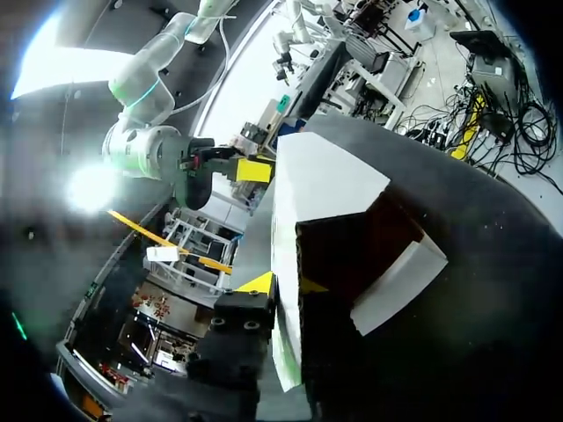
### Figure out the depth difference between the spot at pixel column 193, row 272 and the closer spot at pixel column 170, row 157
Around 2.559m

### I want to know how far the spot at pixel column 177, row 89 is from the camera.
Around 3.118m

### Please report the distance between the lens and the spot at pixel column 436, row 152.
Around 0.100m

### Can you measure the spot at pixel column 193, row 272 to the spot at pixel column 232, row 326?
Around 3.298m

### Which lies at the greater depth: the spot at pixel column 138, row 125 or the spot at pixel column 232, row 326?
The spot at pixel column 138, row 125

